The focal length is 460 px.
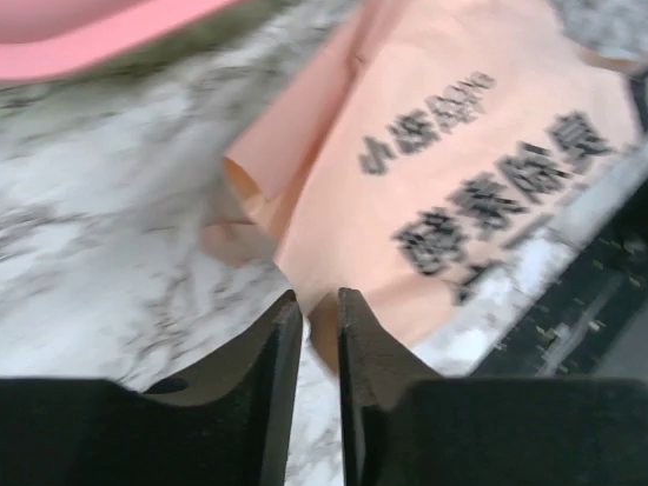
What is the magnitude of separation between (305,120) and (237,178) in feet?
0.094

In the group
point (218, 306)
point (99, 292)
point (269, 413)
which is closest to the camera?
point (269, 413)

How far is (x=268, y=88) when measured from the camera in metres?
0.293

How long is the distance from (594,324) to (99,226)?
0.463 m

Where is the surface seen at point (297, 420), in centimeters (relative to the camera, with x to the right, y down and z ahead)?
(-1.9, 12.6, 32.7)

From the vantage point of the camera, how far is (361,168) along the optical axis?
15.2cm

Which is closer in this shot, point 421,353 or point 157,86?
point 157,86

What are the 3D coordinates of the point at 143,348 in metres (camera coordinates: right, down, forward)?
(-0.107, 0.063, 0.276)

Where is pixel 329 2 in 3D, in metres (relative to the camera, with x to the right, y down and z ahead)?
(0.004, -0.160, 0.305)

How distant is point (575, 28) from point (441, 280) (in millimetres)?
384

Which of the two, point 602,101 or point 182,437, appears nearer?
point 182,437

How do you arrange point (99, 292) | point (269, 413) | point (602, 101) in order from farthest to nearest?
point (99, 292) > point (602, 101) > point (269, 413)

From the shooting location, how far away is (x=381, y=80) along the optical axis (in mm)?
159

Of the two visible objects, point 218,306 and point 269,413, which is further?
point 218,306

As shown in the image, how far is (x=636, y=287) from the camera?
19.35 inches

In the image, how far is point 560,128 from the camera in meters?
0.175

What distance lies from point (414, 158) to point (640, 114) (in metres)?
0.112

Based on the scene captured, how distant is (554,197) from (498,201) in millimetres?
24

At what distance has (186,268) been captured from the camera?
28.3cm

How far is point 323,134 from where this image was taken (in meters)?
0.151

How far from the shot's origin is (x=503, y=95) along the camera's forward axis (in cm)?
17.3

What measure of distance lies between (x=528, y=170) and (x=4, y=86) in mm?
250

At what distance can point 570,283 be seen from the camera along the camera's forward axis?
1.457 ft
